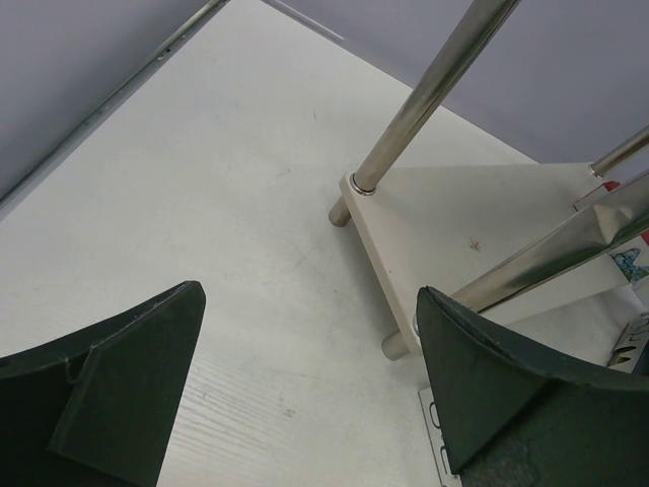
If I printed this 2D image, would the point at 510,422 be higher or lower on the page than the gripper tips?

lower

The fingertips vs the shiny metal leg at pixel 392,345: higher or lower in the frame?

higher

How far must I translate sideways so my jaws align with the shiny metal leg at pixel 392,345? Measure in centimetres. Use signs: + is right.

+7.2

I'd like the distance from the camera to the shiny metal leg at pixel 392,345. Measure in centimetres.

38.7

